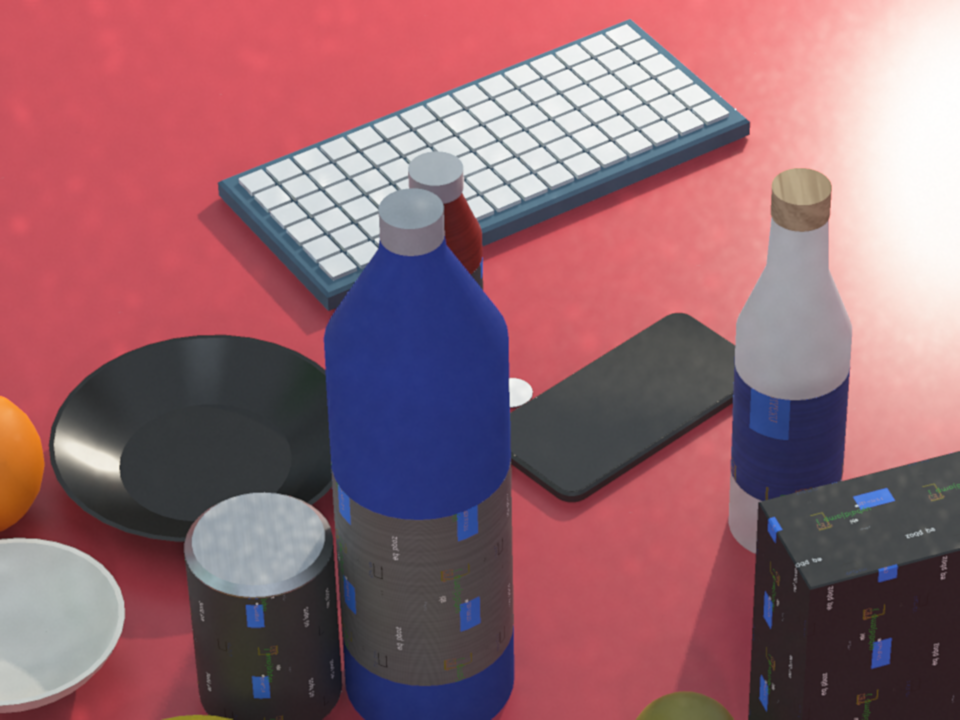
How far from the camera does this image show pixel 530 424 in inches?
77.10

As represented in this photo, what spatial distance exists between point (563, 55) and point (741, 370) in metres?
0.438

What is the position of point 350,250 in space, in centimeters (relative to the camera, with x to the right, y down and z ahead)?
(-7.6, -6.4, 206.2)

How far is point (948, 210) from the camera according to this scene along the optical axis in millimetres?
2107

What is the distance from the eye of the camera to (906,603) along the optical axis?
1.617 m

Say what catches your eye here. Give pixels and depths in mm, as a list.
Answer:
- phone [623, 407]: 1967 mm
- keyboard [506, 144]: 2137 mm

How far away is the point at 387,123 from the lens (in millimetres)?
2154

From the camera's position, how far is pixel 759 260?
2075mm

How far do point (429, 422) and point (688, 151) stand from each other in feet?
1.762

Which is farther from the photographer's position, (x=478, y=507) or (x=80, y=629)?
(x=80, y=629)

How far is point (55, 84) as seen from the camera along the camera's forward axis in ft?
7.279

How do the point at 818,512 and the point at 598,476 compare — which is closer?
the point at 818,512

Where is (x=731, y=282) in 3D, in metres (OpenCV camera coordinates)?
(0.147, -0.045, 2.060)

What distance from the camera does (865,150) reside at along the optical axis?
2.153m

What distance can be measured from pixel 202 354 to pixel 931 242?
0.439 metres

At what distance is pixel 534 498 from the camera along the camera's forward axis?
75.79 inches

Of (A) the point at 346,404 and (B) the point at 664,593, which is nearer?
(A) the point at 346,404

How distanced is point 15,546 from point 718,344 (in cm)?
42.1
